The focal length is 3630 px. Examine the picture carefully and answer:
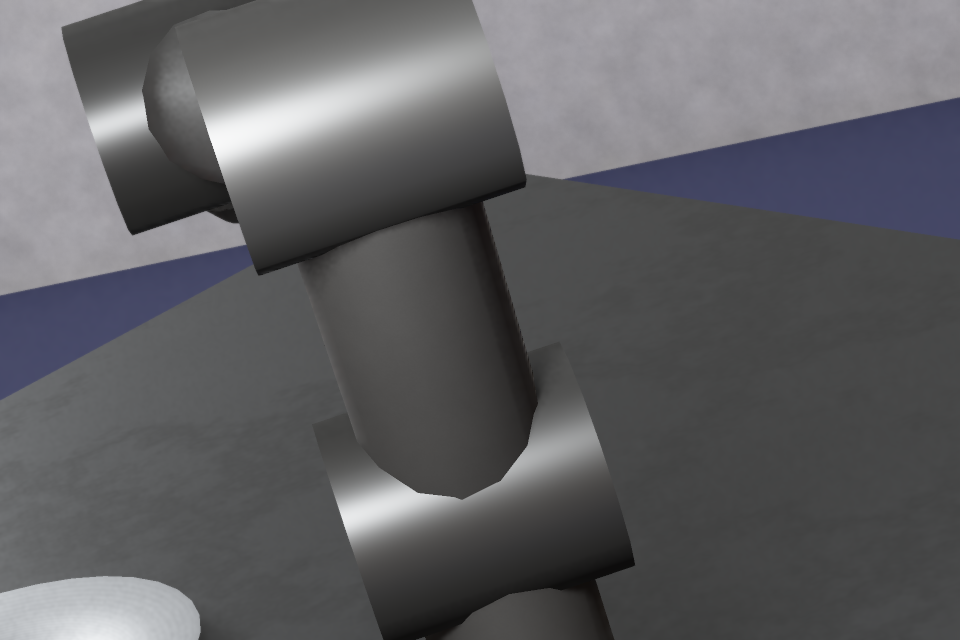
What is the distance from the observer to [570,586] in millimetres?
1446

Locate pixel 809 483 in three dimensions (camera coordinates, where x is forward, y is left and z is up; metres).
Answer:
(1.767, -0.160, -0.080)

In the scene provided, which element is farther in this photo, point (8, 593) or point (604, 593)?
point (8, 593)

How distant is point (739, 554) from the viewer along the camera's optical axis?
1.717 metres

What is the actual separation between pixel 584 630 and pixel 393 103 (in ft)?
0.883

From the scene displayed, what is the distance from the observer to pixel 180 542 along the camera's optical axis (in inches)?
75.93

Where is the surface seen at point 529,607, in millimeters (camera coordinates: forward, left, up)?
(1440, -20, -114)

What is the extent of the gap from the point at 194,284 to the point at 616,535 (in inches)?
127.35

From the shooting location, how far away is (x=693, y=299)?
6.675 ft

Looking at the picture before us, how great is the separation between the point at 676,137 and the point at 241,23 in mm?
3242

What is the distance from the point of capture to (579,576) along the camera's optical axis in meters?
1.441

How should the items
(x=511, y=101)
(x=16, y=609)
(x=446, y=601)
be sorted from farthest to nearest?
1. (x=511, y=101)
2. (x=16, y=609)
3. (x=446, y=601)

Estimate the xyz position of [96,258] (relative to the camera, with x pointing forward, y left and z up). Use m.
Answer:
(4.770, 0.504, 0.081)

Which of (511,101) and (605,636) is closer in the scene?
(605,636)

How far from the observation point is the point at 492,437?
1.401 m

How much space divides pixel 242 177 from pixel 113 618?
58.8 centimetres

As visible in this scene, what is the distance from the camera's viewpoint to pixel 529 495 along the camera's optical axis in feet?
4.639

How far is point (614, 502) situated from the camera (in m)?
1.417

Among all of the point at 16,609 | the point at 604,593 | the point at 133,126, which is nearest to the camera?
the point at 133,126

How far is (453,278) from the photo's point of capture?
1356 mm

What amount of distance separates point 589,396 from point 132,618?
11.22 inches

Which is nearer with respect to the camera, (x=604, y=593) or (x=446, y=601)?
(x=446, y=601)

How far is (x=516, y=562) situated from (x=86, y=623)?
47.7 centimetres
